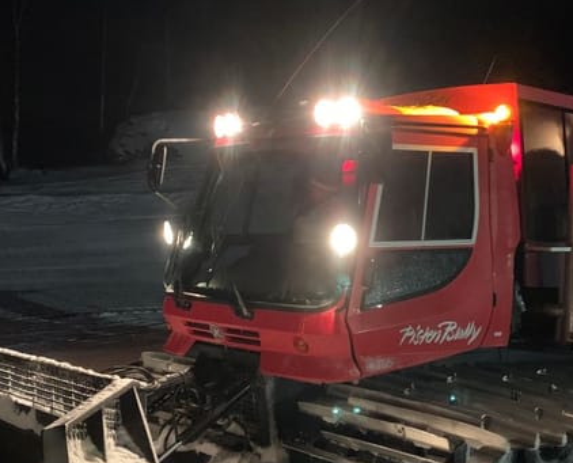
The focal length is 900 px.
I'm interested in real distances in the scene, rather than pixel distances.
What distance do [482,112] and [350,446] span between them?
2.62 metres

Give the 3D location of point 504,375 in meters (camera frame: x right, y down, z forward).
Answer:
(1.60, 1.05, 6.49)

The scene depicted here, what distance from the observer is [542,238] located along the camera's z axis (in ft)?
21.5

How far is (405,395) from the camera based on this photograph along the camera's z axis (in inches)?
231

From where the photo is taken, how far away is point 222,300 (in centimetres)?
625

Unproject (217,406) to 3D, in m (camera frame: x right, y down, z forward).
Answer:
(-0.47, 1.20, 6.18)

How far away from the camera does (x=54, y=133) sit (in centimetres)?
3591

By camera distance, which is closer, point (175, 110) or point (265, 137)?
point (265, 137)

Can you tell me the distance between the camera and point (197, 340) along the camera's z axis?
6.61 m

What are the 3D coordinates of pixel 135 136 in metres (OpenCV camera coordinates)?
(-5.62, -3.53, 34.00)

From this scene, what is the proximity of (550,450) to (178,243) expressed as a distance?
3.21 metres

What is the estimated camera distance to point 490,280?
627 centimetres

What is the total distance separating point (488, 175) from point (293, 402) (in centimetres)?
210

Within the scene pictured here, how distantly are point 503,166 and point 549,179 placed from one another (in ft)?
1.64

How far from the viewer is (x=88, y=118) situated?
121ft

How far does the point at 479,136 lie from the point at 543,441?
2.19 m

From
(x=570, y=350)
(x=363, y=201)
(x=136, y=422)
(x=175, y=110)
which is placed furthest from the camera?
(x=175, y=110)

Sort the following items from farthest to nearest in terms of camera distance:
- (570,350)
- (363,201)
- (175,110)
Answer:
(175,110), (570,350), (363,201)

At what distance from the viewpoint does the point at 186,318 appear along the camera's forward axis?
21.4ft

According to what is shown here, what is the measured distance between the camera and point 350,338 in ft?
18.5

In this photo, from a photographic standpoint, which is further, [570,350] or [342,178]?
[570,350]

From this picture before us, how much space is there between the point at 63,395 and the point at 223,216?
7.29ft

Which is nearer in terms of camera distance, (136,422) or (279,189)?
(136,422)
